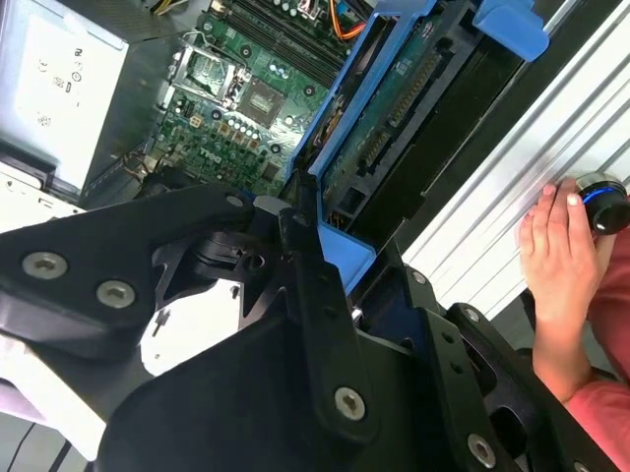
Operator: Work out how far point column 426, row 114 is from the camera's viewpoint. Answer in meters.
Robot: Around 0.112 m
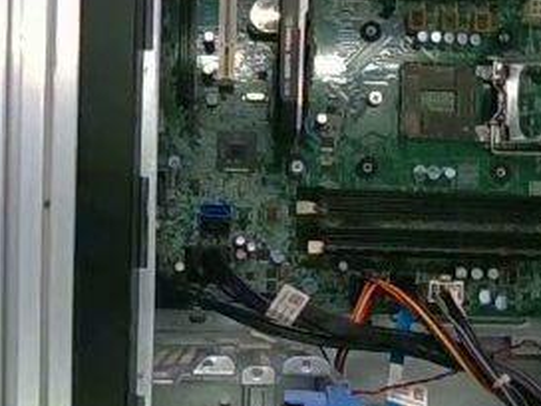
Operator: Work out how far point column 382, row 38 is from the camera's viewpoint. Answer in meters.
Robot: Around 0.444 m
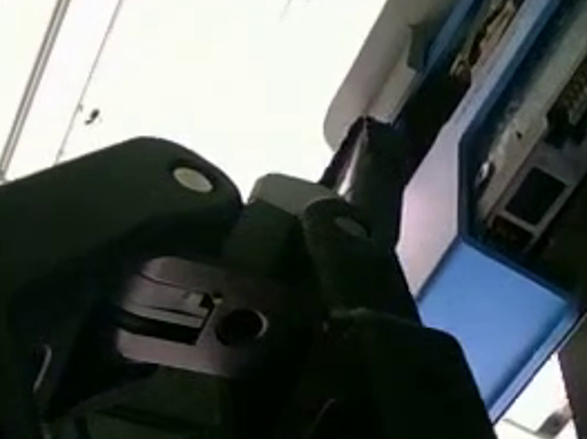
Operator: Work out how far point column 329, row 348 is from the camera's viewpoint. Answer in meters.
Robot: Around 0.094 m
